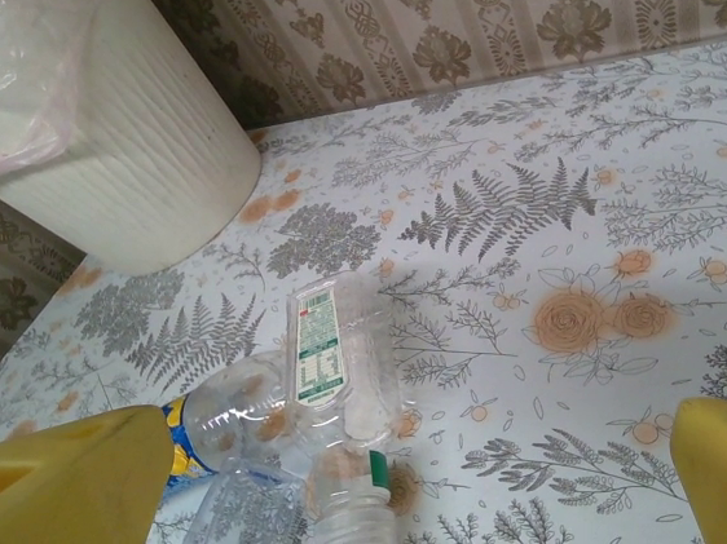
Looking down the gripper's axis, how far ahead of the tips is the white label at (321, 379)?
1. 153 millimeters
2. 295 millimeters
1
How much lateral travel brings the tool tip in line with the white label at (321, 379)?
1. left by 53 millimeters
2. right by 53 millimeters
1
